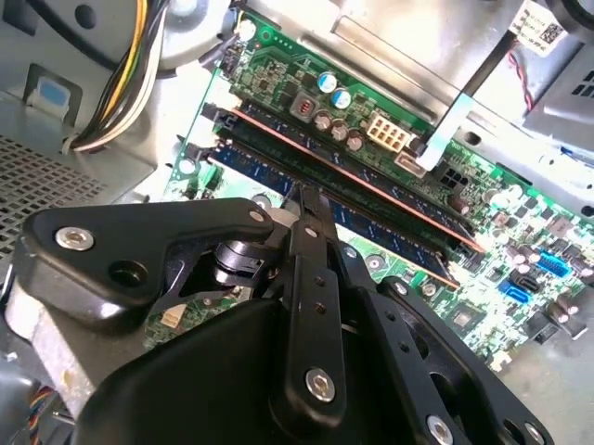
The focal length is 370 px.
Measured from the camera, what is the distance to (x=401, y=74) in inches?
7.24

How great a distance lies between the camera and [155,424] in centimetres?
5.1

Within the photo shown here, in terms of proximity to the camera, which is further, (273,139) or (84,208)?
(273,139)

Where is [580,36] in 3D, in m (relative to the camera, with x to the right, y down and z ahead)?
(0.105, -0.068, 0.134)

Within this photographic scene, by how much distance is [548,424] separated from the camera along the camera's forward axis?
20.3 centimetres

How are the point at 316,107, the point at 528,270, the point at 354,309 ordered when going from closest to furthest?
the point at 354,309 → the point at 316,107 → the point at 528,270

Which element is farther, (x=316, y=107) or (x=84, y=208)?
(x=316, y=107)

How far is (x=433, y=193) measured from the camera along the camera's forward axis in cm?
19.5

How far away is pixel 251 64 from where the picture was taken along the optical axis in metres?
0.170

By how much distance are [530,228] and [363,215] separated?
9.7 cm

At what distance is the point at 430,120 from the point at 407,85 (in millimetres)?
21

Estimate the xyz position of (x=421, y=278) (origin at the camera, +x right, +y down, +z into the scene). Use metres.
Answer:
(0.075, 0.034, 0.219)

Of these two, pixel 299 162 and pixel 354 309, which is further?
pixel 299 162

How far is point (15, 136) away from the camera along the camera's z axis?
163 millimetres

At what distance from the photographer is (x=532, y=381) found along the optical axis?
0.221m

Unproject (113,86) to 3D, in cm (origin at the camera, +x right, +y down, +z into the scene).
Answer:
(-8.7, -6.5, 17.4)

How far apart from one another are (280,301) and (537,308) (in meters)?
0.209

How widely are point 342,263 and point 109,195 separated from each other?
10.9 cm

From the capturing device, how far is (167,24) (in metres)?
0.173

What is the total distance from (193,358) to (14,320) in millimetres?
37

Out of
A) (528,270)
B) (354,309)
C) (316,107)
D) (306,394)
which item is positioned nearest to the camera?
(306,394)

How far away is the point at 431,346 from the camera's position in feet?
0.328
